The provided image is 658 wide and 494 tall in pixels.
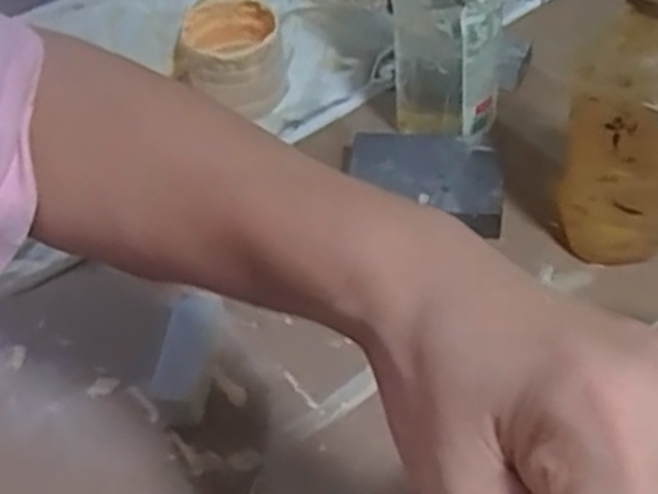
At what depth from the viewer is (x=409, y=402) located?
0.700ft

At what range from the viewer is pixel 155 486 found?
47.7 cm

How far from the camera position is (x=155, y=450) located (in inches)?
19.25

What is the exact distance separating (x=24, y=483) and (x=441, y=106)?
35.5 cm

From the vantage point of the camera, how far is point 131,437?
0.496 meters

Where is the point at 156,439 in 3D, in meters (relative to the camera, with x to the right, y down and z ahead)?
(-0.093, 0.104, 0.492)

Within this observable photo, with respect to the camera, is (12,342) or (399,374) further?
(12,342)

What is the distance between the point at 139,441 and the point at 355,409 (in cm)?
11.8

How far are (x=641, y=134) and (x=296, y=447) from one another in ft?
0.810

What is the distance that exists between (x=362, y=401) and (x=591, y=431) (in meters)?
0.329

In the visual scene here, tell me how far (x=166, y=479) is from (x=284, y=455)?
2.47 inches

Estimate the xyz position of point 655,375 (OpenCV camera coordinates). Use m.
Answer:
(0.068, 0.027, 0.180)

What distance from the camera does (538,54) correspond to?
685 millimetres

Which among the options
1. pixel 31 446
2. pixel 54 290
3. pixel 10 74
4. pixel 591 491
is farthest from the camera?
pixel 54 290

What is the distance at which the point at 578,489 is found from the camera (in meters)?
0.175

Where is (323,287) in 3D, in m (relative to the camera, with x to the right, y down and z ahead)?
(-0.001, 0.011, 0.247)

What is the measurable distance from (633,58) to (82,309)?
35.1 centimetres

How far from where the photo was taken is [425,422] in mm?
205

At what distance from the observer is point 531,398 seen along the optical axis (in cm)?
18.3

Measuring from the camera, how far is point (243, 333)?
0.531 meters

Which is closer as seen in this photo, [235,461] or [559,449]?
[559,449]

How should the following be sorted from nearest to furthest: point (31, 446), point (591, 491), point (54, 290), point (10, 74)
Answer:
point (591, 491) < point (10, 74) < point (31, 446) < point (54, 290)

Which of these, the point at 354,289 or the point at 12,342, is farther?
the point at 12,342
